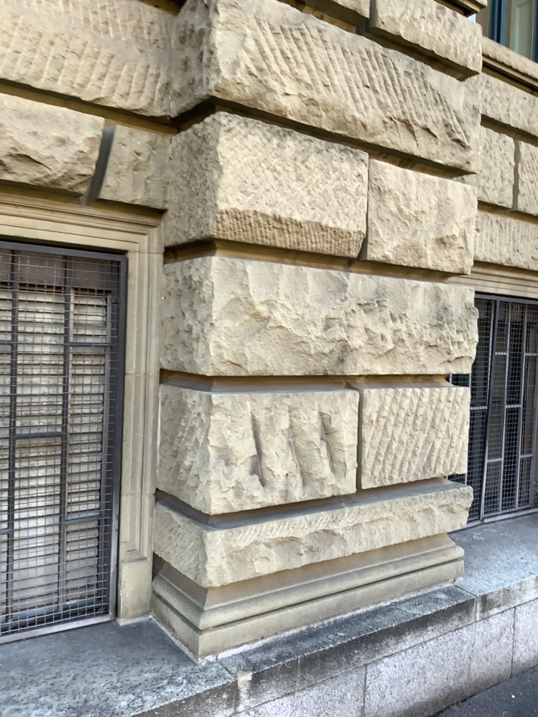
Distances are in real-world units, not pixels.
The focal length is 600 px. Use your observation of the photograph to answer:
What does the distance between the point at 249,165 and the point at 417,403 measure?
1.38 metres

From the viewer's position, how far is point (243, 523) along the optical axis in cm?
230

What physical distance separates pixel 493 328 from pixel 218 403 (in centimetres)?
247

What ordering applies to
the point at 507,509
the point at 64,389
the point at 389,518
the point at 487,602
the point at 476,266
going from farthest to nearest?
1. the point at 507,509
2. the point at 476,266
3. the point at 487,602
4. the point at 389,518
5. the point at 64,389

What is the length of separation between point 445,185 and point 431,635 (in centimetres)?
214

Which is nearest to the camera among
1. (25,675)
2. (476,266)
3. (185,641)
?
(25,675)

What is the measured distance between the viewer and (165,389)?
244 centimetres

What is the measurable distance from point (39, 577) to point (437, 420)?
1939mm

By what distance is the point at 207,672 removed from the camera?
2.14 metres

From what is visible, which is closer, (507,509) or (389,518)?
(389,518)

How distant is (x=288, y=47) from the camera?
7.58ft

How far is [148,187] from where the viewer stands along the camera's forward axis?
95.1 inches

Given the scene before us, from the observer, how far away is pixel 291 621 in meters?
2.46

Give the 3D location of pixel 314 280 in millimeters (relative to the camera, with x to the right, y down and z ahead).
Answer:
(186, -285, 2412)

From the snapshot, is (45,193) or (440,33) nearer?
(45,193)

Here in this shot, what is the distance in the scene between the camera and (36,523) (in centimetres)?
246

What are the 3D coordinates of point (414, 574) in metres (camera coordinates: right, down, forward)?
(0.71, 1.08, 2.88)

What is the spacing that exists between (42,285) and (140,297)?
388 millimetres

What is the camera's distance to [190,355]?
2287 millimetres

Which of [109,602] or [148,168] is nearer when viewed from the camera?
[148,168]

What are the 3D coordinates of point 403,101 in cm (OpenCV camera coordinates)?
(61, -113, 269)

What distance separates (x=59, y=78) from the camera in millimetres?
2184

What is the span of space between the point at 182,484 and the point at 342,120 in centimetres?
163
